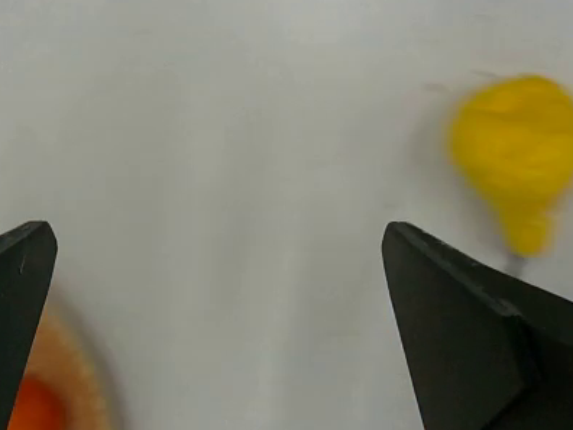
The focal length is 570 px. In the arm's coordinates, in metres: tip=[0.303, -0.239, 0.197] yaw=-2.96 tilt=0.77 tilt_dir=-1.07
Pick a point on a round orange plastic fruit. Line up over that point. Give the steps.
Round orange plastic fruit: at (36, 419)
Where the gripper would land: (322, 153)
Offset right in the image: about -0.180 m
Offset up in the image: about -0.176 m
Image right, in the arm's axes = (cos(yaw), sin(yaw)) = (cos(-2.96), sin(-2.96)) = (-0.984, -0.181)
Image up, in the arm's axes = (-sin(yaw), cos(yaw)) = (0.181, -0.984)
Move = offset right * image right + offset up * image up = -0.180 * (-0.984, -0.181) + (-0.176) * (0.181, -0.984) = (0.145, 0.206) m
Target = tip + move = (0.303, -0.239) + (0.145, 0.206) = (0.448, -0.033) m
Distance to move = sqrt(0.145^2 + 0.206^2) = 0.252 m
Lined up to begin with (within 0.02 m)? 0.252 >= 0.02, so no
